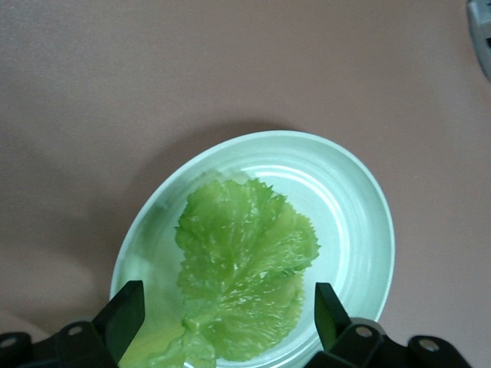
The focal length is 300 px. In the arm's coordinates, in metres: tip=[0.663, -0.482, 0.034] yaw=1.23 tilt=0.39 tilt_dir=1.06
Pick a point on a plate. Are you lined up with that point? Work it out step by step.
Plate: at (326, 183)
Going straight down, the gripper lands at: (229, 299)
Offset right in the image ≈ 0.079 m
Offset up in the image ≈ 0.057 m
Image right, in the arm's axes = (cos(yaw), sin(yaw)) = (cos(1.23), sin(1.23)) = (0.334, 0.942)
Image up, in the arm's axes = (-sin(yaw), cos(yaw)) = (-0.942, 0.334)
Move = offset right × image right + offset up × image up = 0.079 × (0.334, 0.942) + 0.057 × (-0.942, 0.334) = (-0.027, 0.093) m
Goal = tip + move = (0.663, -0.482) + (-0.027, 0.093) = (0.636, -0.389) m
Length of the move = √((-0.027)² + 0.093²) = 0.097 m
Lined up (within 0.02 m)? 0.097 ≥ 0.02, so no
